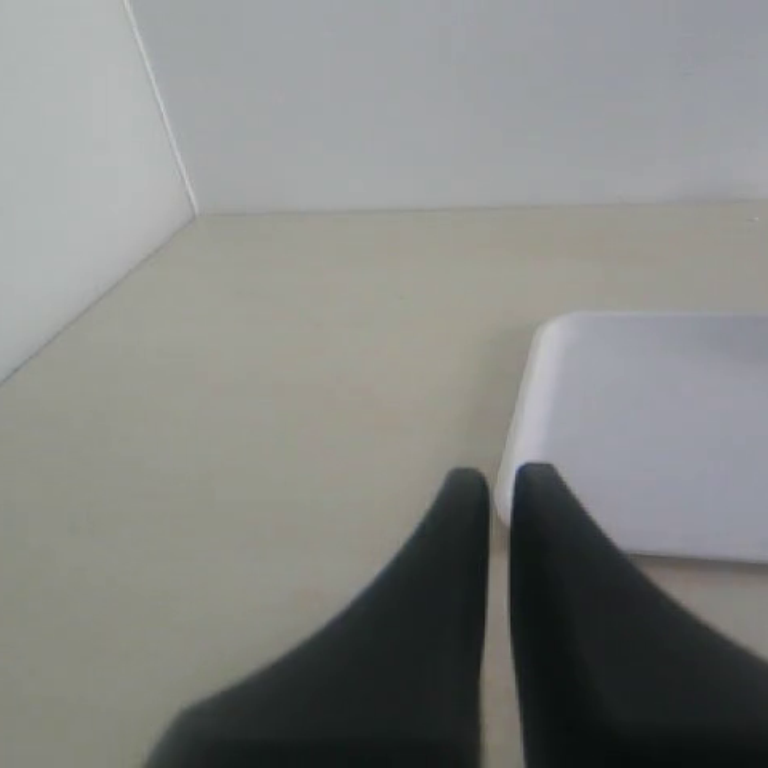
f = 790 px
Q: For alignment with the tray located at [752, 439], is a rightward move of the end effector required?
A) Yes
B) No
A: A) Yes
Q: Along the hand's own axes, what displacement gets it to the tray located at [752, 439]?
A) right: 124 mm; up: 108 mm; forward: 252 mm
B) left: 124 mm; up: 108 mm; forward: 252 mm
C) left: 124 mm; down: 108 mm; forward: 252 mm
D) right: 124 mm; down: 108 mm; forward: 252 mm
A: D) right: 124 mm; down: 108 mm; forward: 252 mm
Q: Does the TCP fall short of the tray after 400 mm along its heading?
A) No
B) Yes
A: A) No
